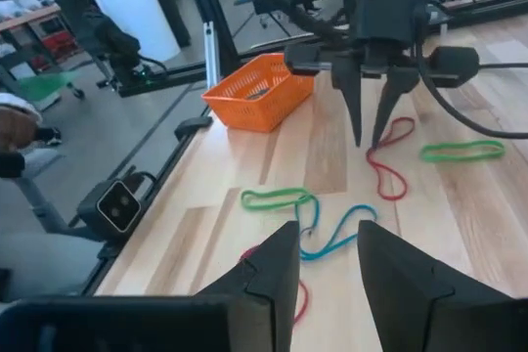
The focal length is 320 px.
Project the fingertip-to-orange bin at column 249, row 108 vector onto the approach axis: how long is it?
0.319 m.

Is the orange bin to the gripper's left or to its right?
Pretty sure it's left.

